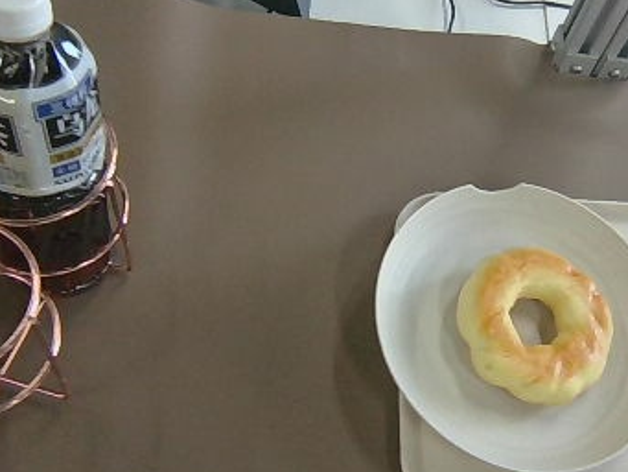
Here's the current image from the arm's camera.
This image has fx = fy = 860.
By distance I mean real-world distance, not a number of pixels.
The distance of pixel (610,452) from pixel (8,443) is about 35.4 centimeters.
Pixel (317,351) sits 55.1 centimeters from the camera.
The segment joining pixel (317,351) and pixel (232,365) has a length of 5.4 centimeters.
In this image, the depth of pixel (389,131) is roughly 63.8 centimeters.
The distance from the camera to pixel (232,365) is 54.2 centimeters.
